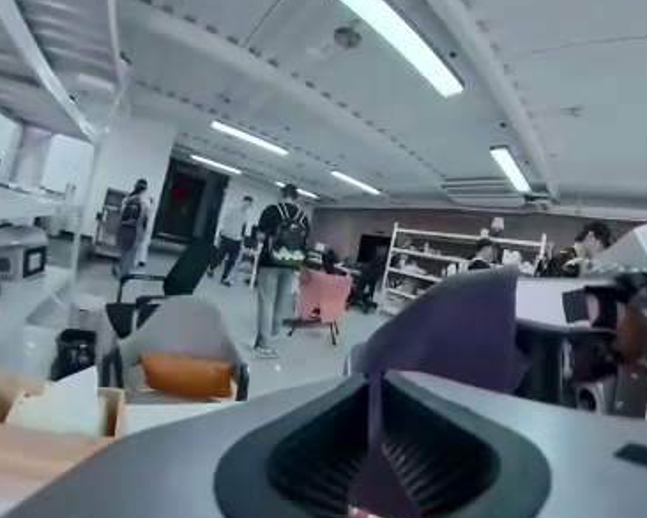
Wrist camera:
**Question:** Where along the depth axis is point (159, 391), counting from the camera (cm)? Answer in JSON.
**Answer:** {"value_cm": 95.3}

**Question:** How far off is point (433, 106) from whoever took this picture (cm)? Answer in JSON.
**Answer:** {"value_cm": 255.1}

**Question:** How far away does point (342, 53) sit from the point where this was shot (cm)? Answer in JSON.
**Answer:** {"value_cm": 216.0}

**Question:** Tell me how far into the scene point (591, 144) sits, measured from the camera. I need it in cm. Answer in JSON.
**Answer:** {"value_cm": 192.7}

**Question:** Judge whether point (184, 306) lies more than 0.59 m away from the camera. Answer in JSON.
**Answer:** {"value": true}

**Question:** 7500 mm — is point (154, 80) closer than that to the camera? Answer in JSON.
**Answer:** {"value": true}

